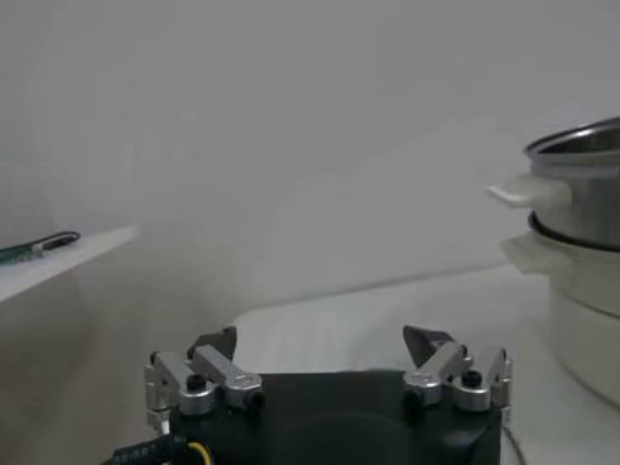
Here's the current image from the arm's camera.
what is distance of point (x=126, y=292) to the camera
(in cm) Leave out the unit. 80.4
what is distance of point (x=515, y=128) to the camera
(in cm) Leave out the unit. 67.0
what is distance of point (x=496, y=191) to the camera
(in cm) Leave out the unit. 38.6
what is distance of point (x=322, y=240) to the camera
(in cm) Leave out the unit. 74.0
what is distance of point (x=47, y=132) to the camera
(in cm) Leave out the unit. 74.1
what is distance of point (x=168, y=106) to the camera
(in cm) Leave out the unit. 71.0
